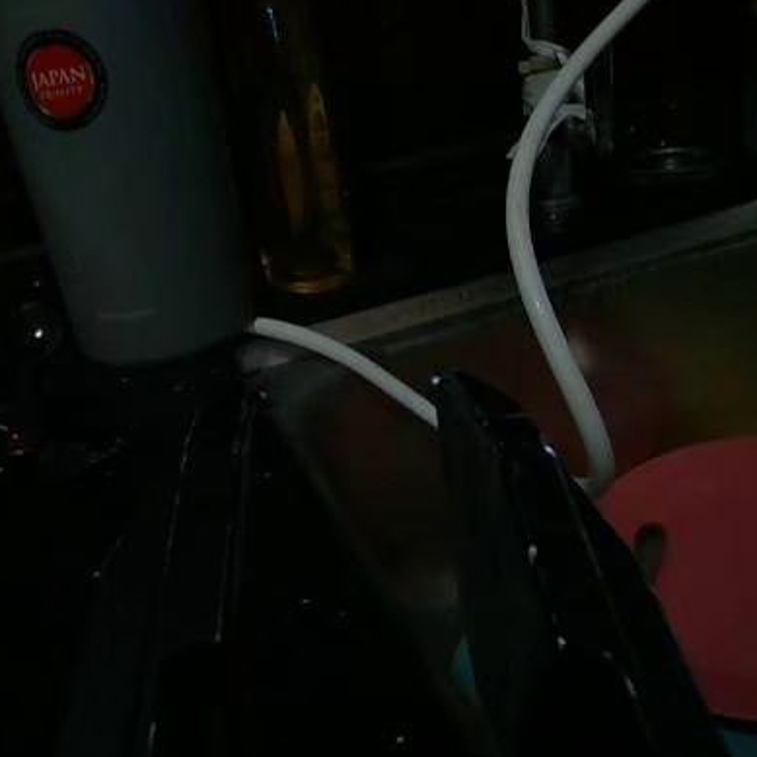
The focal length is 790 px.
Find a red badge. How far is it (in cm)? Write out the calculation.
Position in the image: (61, 67)
Endpoints: (63, 34), (63, 129)
Apparent span = 129 - 34 = 95 px
Physical span ≈ 4.6 cm
Distance = focal length × physical span / apparent span = 790 × 4.6 / 95 = 38.3 cm
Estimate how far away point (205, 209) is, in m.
0.434
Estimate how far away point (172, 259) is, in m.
0.429
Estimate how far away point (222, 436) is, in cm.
9.3
